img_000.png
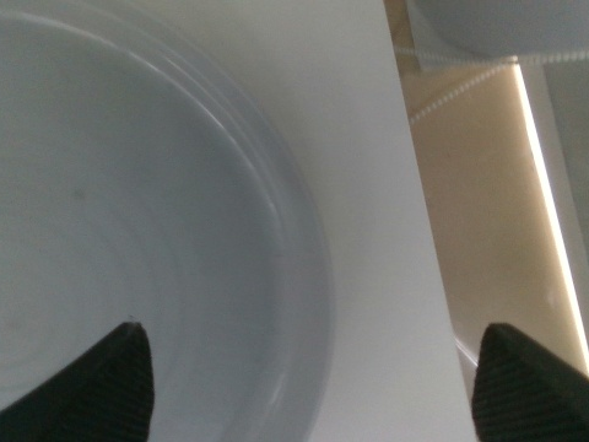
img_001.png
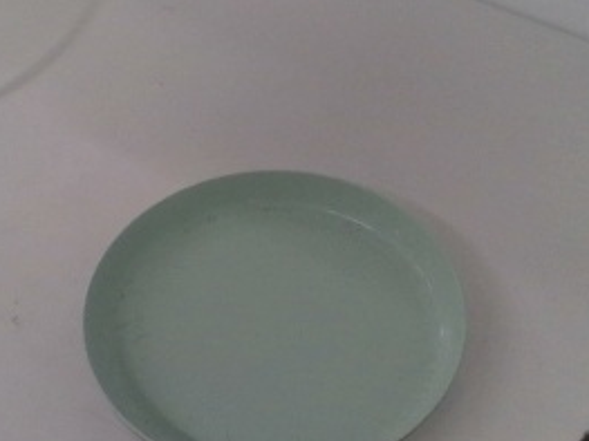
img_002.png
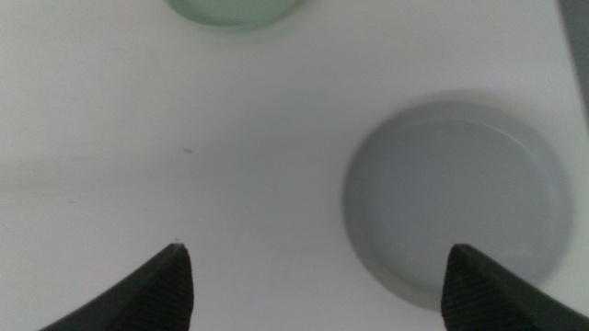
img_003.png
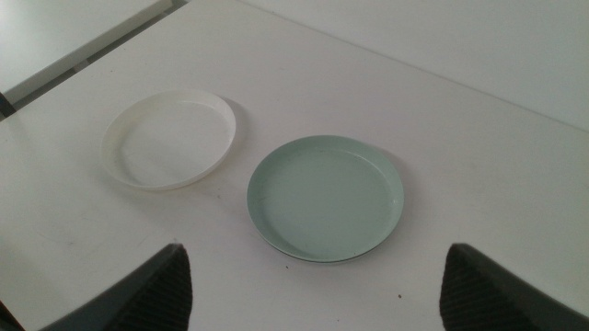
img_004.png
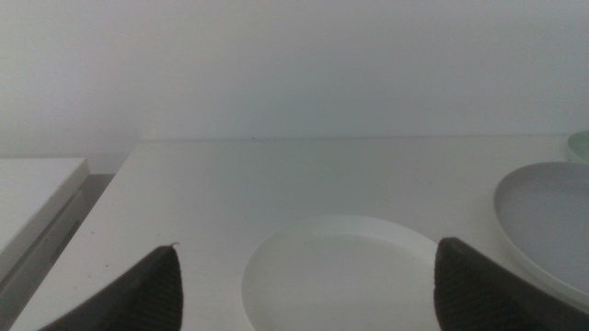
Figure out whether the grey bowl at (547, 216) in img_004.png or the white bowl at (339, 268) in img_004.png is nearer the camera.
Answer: the white bowl
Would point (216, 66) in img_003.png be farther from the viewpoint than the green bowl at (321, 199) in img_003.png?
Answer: yes
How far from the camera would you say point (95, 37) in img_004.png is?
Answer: approx. 568 millimeters
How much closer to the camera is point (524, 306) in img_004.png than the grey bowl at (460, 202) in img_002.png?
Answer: 282 millimeters
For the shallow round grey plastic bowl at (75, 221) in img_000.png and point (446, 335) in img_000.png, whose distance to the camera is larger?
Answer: point (446, 335) in img_000.png
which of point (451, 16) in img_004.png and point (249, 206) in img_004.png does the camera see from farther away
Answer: point (451, 16) in img_004.png
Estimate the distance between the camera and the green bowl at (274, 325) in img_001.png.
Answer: approx. 515 millimeters
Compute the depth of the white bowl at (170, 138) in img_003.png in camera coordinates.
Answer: approx. 597 millimeters
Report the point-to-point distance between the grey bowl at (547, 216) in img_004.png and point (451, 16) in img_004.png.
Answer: approx. 292 millimeters
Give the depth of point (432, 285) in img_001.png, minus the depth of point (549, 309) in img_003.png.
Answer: 451 millimeters
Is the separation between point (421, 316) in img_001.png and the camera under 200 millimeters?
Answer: no
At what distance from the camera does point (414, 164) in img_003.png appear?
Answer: approx. 538 millimeters
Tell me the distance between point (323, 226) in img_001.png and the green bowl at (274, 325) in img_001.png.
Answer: approx. 69 millimeters
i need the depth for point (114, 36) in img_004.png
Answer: approx. 568 millimeters
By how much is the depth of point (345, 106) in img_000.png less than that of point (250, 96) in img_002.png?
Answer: 246 millimeters
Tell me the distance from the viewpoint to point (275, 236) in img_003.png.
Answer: approx. 483 millimeters
